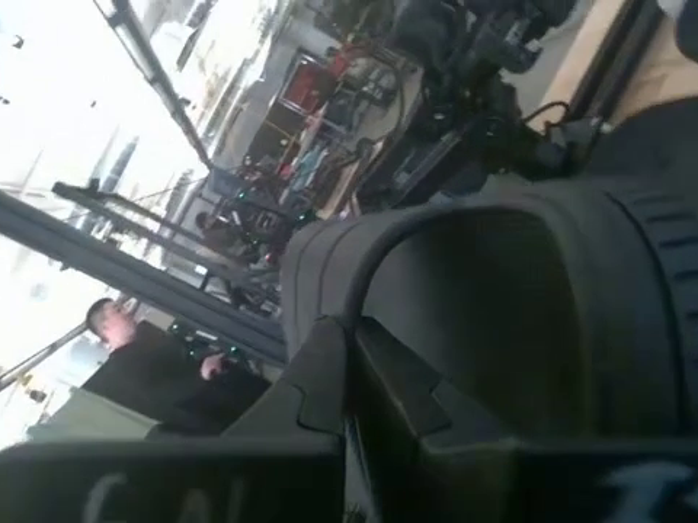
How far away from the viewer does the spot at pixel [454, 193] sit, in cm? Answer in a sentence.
Relative to the camera, the spot at pixel [454, 193] sits at a depth of 68.6 cm.
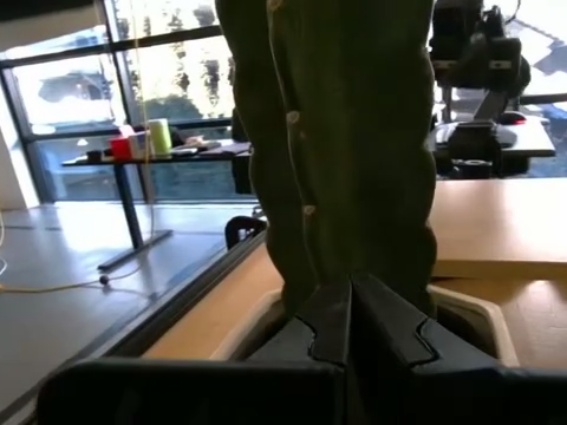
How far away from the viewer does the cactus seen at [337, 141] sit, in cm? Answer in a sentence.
Relative to the camera, the cactus seen at [337, 141] sits at a depth of 11.5 cm.
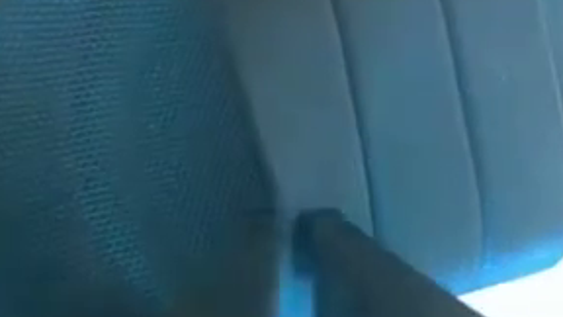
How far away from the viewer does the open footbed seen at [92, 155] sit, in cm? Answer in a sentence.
Relative to the camera, the open footbed seen at [92, 155] sits at a depth of 11.2 cm.
